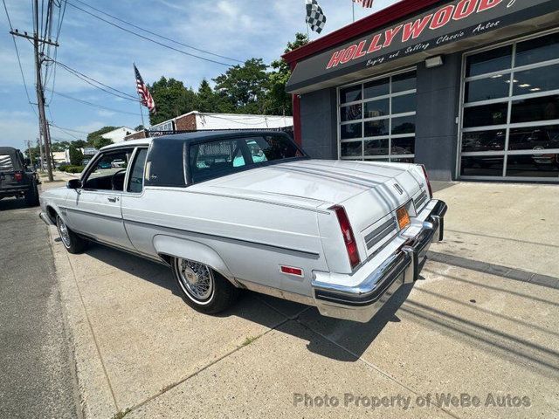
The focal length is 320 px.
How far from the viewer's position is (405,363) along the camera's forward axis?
217 cm

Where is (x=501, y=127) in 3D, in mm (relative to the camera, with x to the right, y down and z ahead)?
(5361, -1991, 7688)

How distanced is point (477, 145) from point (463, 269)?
6.09 meters

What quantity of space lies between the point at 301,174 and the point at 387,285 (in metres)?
1.26

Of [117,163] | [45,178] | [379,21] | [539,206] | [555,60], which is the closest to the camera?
[539,206]

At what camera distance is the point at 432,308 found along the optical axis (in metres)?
2.77

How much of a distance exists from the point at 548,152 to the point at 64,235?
985 centimetres

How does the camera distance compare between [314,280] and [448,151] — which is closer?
[314,280]

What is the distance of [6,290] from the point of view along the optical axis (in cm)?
389

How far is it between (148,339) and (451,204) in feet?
19.0

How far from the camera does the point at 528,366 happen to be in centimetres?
206

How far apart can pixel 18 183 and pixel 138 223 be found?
31.0ft

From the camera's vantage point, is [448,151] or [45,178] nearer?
[448,151]

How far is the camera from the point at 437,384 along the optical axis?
198 centimetres

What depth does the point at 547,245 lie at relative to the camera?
3850mm

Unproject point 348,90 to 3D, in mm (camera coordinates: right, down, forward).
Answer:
(2395, -4164, 11133)

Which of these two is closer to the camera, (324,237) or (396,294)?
(324,237)

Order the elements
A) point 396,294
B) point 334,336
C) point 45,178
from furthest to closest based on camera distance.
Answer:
point 45,178 → point 396,294 → point 334,336

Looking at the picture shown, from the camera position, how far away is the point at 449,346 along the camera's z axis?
2.29 metres

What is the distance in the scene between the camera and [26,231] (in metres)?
7.10

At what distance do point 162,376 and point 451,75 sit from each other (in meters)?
9.05

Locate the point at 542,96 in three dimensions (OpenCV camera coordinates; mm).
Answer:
(5851, -2513, 7082)

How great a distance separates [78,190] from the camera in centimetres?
416
